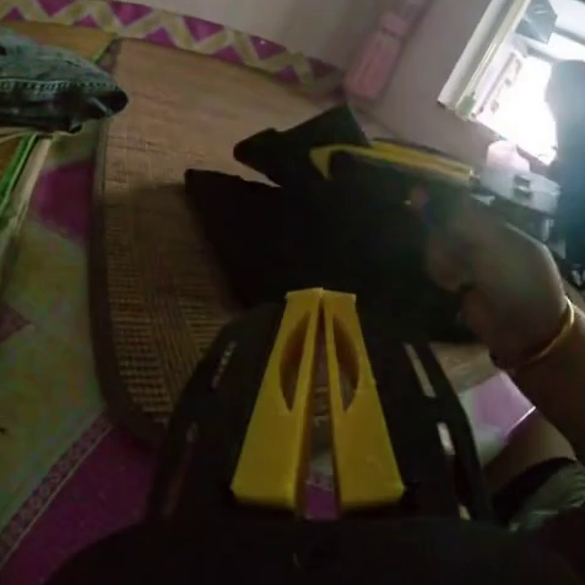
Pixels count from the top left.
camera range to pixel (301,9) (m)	1.86
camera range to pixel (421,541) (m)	0.05
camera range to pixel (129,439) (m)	0.22
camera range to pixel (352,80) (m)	2.14
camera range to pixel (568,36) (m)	1.47
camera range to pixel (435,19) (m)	1.70
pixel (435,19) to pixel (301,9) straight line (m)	0.90
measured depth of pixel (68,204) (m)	0.39
